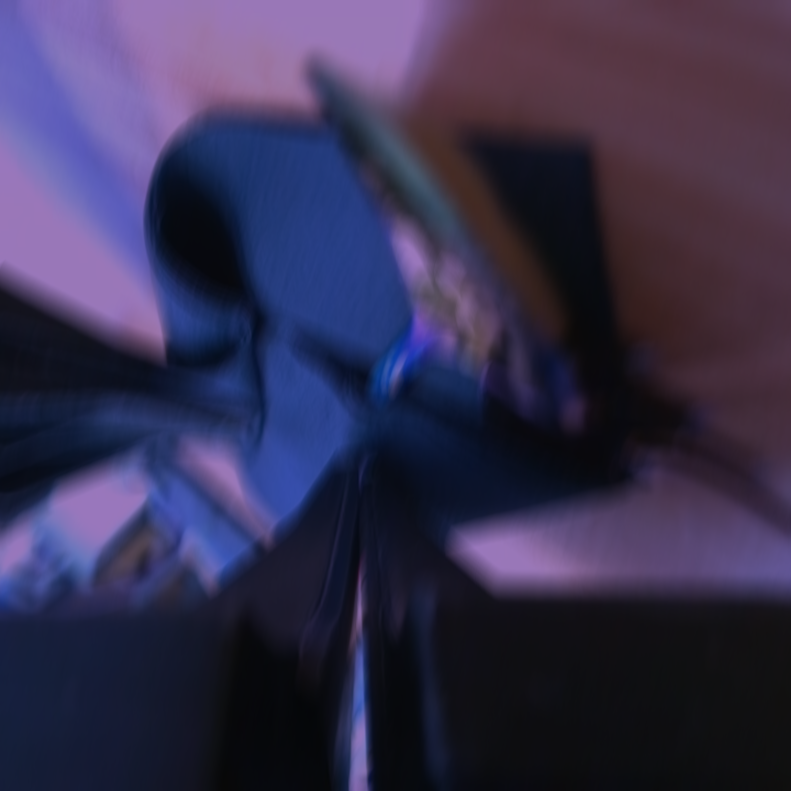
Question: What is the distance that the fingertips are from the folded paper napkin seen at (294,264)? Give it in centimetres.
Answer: 5.0 cm

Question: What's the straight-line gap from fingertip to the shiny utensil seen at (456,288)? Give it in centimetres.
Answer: 6.8 cm

